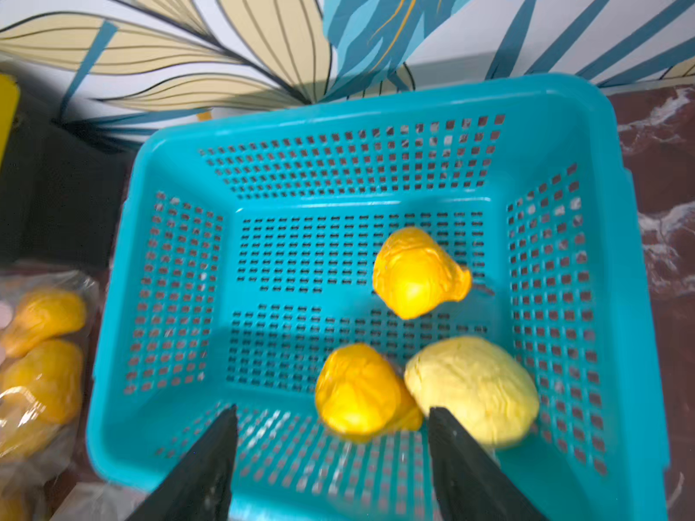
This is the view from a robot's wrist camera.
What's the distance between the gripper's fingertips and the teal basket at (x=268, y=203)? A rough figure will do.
27 centimeters

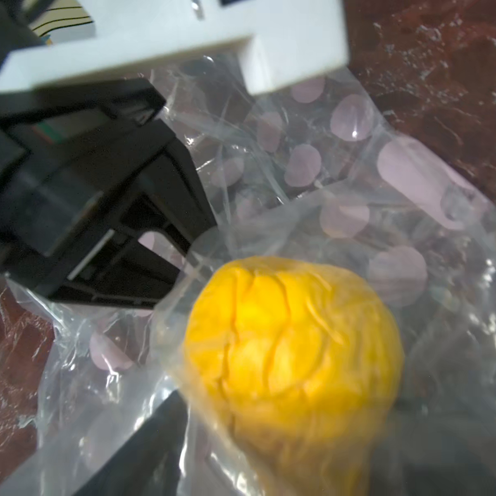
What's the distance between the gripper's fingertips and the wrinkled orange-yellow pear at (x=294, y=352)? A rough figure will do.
3 centimeters

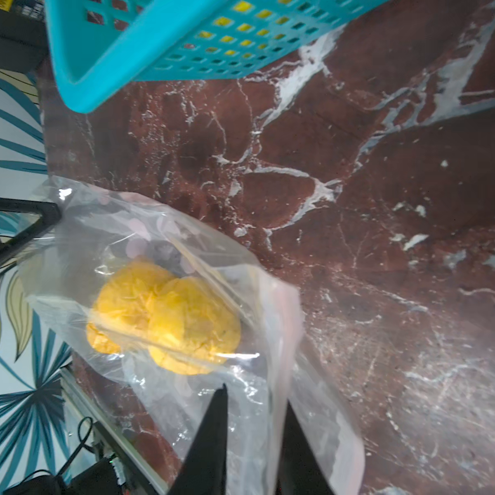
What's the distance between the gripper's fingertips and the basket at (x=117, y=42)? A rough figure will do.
13 centimeters

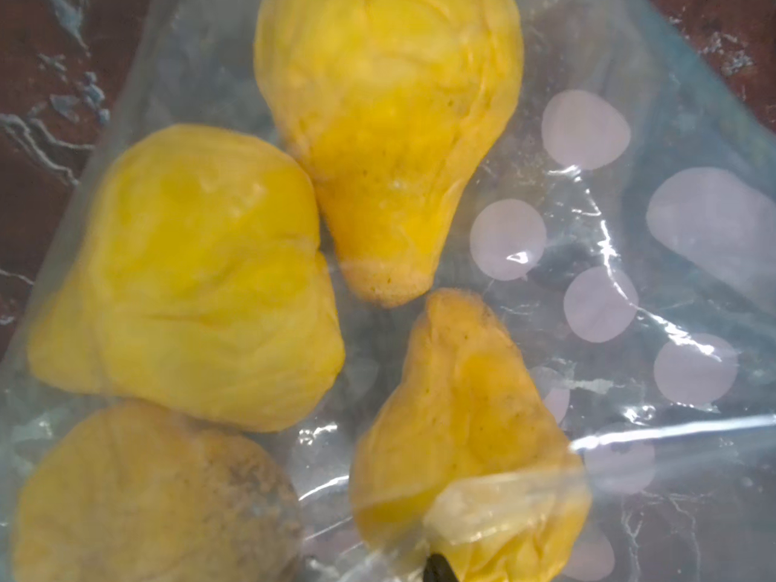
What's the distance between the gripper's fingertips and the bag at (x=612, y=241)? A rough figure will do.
14 centimeters

